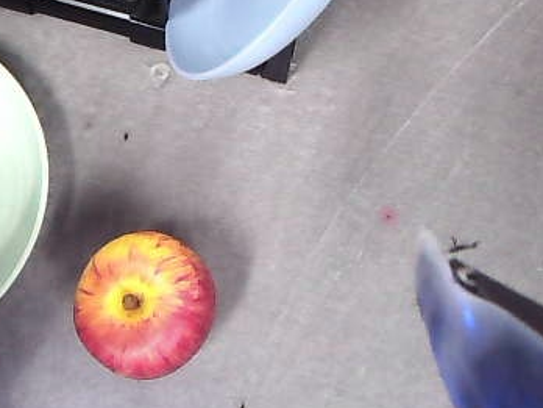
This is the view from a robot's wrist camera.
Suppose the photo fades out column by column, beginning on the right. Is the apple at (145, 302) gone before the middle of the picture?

no

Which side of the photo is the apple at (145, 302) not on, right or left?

right

